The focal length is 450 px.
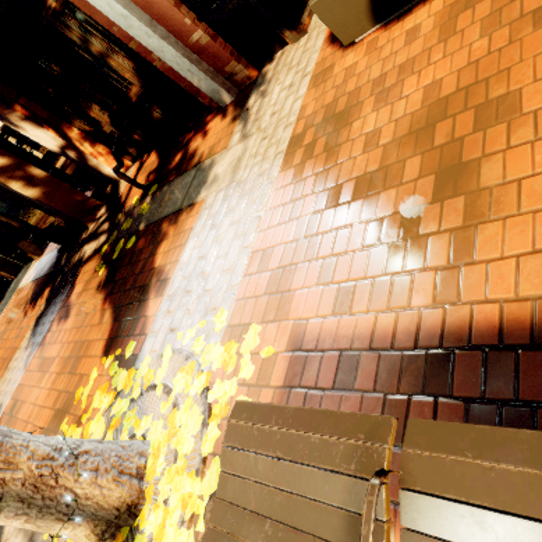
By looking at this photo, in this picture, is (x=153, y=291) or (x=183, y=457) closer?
(x=183, y=457)

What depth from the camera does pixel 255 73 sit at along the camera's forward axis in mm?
5572

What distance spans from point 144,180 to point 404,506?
23.2 ft

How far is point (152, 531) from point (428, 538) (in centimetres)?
223

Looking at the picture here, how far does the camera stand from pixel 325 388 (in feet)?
7.51

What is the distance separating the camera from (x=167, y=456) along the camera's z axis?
10.1 ft

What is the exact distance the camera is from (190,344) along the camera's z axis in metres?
3.55

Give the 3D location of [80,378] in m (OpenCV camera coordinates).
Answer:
(-1.99, 1.10, 5.19)

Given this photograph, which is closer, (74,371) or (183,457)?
(183,457)

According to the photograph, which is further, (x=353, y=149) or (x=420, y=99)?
(x=353, y=149)

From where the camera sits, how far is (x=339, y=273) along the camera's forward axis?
2579mm

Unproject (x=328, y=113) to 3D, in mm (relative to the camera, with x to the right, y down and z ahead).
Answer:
(489, -1334, 3604)

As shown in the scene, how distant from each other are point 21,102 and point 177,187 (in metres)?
3.93

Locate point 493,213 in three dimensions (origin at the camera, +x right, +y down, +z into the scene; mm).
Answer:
(1022, -263, 1914)

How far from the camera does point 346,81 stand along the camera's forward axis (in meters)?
3.62

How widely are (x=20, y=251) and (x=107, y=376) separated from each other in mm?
8458

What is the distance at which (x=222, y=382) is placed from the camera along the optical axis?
3.04m

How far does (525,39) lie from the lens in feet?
7.22

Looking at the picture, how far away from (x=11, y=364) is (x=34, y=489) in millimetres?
5859

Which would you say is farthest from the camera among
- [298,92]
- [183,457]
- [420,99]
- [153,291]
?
[153,291]

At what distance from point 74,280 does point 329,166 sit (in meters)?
5.72

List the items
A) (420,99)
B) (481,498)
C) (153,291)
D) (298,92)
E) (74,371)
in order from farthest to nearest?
(74,371)
(153,291)
(298,92)
(420,99)
(481,498)

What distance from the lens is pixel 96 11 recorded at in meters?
5.37
